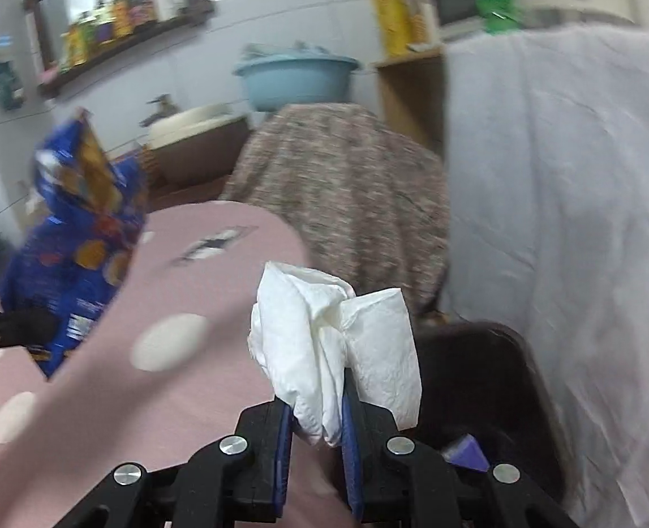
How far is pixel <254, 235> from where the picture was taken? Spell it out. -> forty-two centimetres
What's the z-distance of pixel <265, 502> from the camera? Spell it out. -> six centimetres
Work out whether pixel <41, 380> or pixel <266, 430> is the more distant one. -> pixel <41, 380>
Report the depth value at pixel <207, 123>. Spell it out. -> seventy-four centimetres
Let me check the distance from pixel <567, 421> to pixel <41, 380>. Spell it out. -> fifty-eight centimetres
